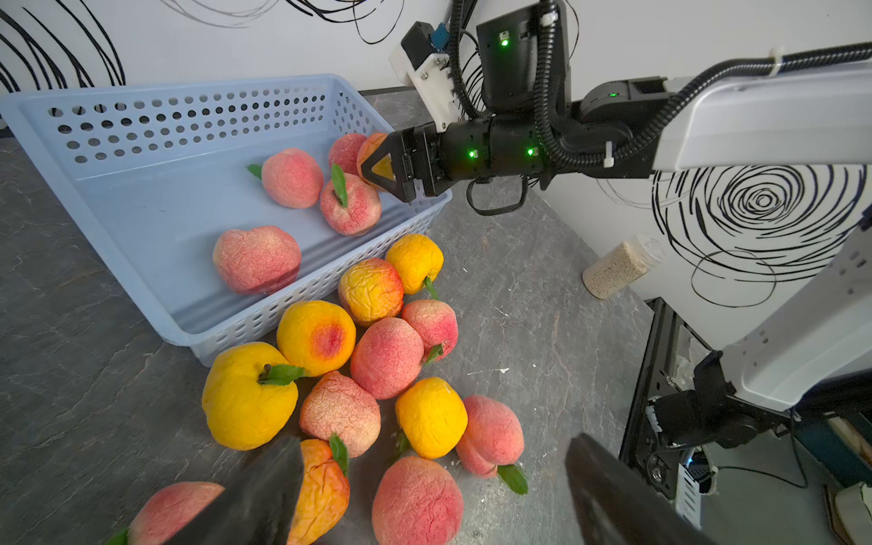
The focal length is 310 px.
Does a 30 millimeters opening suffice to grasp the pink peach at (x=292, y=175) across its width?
No.
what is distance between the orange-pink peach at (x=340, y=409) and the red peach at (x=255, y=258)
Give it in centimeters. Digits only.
15.0
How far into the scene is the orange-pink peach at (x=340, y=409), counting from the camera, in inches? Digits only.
9.8
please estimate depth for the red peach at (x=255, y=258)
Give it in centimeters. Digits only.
28.1
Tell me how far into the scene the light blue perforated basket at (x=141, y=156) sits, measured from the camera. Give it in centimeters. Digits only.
33.4
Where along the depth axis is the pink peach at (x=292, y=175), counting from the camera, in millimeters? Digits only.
350
